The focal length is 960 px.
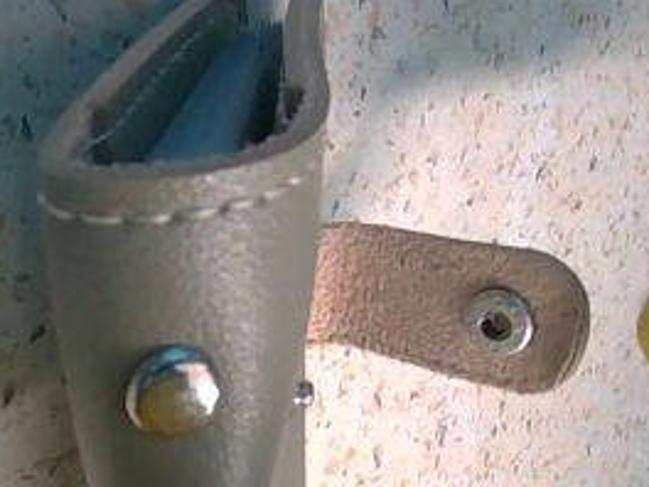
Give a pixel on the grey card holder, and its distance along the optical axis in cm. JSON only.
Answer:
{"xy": [190, 286], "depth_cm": 6.5}

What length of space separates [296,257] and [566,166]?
172 mm

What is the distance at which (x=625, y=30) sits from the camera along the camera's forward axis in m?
0.241

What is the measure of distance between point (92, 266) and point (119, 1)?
0.188 feet

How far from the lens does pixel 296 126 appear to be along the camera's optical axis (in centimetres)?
7.3

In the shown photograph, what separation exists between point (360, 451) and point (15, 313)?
9.5 centimetres

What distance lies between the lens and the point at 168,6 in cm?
12.0

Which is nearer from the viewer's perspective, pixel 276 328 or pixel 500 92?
pixel 276 328

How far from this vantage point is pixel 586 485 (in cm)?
31.2

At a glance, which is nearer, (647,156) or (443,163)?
(443,163)

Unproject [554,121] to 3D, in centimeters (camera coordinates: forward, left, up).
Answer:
(22.2, -4.9, 2.6)

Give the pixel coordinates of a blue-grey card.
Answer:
(212, 114)

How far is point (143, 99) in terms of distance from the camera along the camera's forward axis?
0.324ft

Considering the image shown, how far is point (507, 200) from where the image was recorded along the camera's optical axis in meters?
0.212

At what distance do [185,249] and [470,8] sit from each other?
12.8 centimetres

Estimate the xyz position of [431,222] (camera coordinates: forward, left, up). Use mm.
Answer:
(188, -20, 4)

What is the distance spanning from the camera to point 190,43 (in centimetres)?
11.2

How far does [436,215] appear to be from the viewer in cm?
19.0

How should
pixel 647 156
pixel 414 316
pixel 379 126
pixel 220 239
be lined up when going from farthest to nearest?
pixel 647 156, pixel 379 126, pixel 414 316, pixel 220 239
